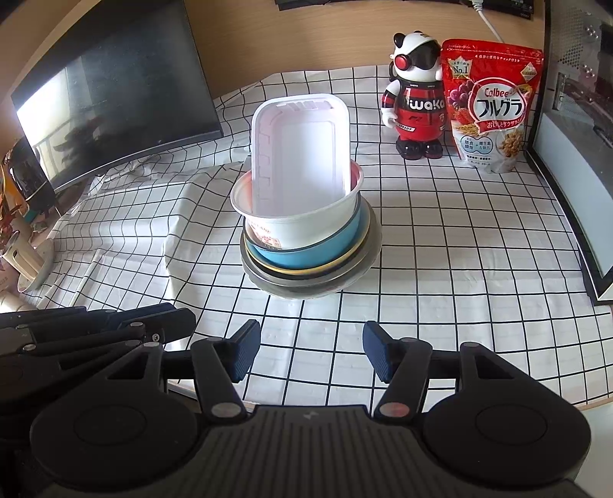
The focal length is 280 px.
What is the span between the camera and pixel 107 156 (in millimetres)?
593

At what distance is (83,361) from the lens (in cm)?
9.1

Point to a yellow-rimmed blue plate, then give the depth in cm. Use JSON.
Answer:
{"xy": [311, 271], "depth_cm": 30.8}

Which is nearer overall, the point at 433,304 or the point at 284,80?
the point at 433,304

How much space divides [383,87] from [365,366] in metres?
0.527

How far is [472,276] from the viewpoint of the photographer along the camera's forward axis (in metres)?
0.344

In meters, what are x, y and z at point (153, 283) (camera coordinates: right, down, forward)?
(-0.277, 0.043, 0.456)

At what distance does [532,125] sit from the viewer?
1.313ft

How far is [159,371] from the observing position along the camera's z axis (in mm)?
70

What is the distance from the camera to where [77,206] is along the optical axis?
676 mm

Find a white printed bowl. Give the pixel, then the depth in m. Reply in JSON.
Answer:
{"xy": [303, 226], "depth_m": 0.274}

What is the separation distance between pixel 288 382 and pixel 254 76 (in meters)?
0.576

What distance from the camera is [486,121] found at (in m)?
0.380

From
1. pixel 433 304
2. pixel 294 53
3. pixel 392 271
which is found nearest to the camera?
pixel 433 304

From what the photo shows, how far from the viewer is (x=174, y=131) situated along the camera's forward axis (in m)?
0.526

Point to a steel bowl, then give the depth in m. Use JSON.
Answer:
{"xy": [368, 257], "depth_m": 0.326}

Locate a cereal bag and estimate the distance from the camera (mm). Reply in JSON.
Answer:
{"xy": [489, 104], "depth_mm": 364}

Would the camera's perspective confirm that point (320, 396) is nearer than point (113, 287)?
Yes

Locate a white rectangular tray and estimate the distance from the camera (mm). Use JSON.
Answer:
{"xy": [303, 153], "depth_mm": 340}

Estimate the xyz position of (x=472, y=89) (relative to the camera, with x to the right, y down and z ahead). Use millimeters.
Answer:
(266, -277, 353)

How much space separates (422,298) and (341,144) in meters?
0.214

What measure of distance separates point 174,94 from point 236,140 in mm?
186

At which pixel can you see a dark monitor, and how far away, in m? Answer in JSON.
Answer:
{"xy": [111, 96], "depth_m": 0.458}
